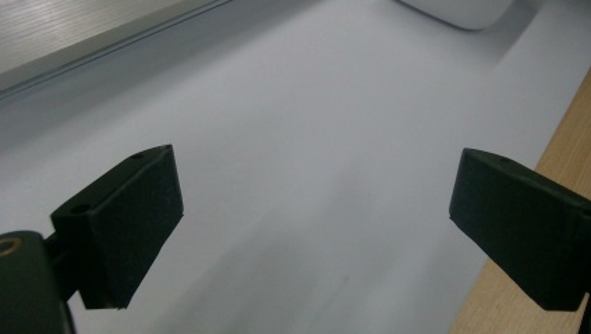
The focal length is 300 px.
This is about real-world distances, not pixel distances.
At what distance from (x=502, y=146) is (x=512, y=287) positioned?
90 millimetres

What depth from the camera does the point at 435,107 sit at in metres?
0.204

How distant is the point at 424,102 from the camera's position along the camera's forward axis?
20.5 centimetres

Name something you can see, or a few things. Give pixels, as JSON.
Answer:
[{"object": "white container", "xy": [462, 10]}]

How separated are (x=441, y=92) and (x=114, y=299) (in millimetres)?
220

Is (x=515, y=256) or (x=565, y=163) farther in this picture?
(x=565, y=163)

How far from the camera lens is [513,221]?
0.243 ft

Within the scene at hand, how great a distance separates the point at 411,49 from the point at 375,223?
15.6cm

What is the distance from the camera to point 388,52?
9.16 inches

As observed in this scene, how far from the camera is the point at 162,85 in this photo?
0.193 metres

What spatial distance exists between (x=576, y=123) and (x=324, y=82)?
18.0cm

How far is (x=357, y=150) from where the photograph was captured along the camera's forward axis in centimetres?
17.7

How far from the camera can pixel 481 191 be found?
0.084 meters

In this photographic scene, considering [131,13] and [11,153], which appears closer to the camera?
[11,153]

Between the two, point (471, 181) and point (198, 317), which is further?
point (198, 317)

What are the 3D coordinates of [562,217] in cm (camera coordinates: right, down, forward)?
(5.5, 1.1, 6.2)

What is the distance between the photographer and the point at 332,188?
162 mm

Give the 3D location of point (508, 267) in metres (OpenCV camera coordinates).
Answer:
(0.054, 0.026, 0.076)
